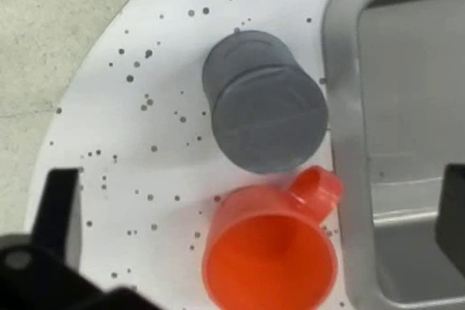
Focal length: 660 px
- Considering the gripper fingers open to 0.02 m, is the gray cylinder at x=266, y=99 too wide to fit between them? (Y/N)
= Y
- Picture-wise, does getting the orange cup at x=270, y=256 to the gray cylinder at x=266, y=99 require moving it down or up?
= up
